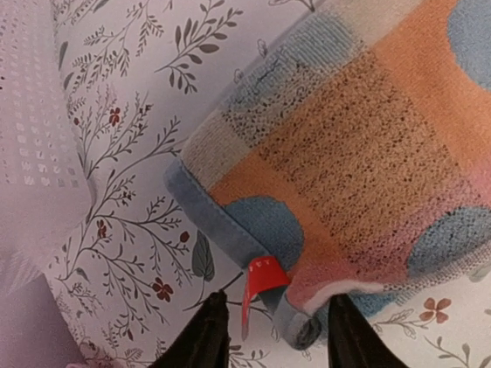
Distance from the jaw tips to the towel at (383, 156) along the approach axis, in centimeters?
Measured along the approach axis, the fingertips are short of the towel at (383, 156) by 3.5 cm.
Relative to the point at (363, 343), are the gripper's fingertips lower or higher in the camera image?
The gripper's fingertips are higher in the camera image.
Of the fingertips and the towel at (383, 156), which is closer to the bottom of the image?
The fingertips are nearer the bottom of the image than the towel at (383, 156).
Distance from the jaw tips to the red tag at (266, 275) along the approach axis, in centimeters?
Measured along the approach axis, the fingertips are short of the red tag at (266, 275) by 2.2 cm.
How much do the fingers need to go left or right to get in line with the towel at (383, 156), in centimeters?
Taken left-right from the claw, the towel at (383, 156) is located 4.0 cm right.
